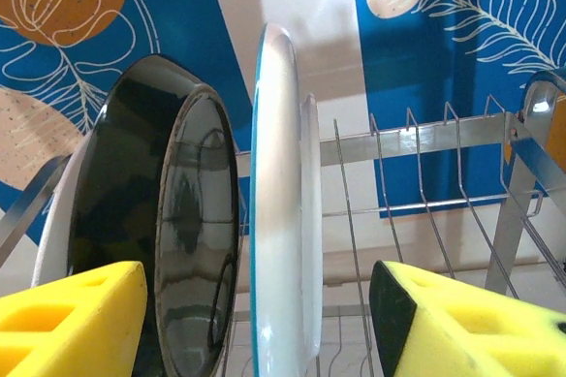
Left/right offset of the blue-edged white plate at x=275, y=204 with respect to the end effector, in centimeters?

Right 0.5 cm

How much approach distance remains between the fingertips and the blue-edged white plate at x=275, y=204, in centimeters?

2.5 cm

What vertical jog, in the gripper frame, puts the fingertips in line with the blue-edged white plate at x=275, y=204, in centimeters?

Up 0.5 cm

